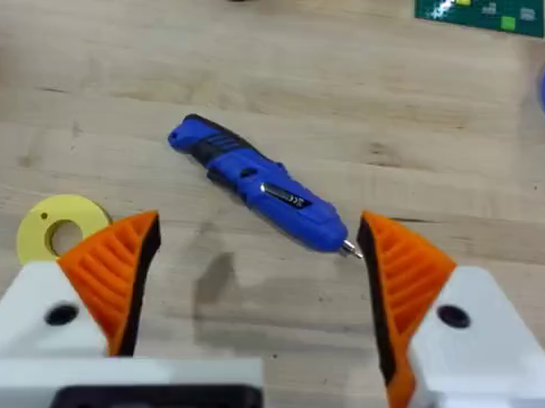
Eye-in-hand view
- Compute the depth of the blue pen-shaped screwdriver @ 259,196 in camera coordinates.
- 40.5 centimetres
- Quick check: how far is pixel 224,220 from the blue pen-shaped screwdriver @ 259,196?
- 5.5 centimetres
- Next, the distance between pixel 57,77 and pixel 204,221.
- 23.3 centimetres
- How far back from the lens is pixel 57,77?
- 44.7 centimetres
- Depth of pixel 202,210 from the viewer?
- 43.5 centimetres
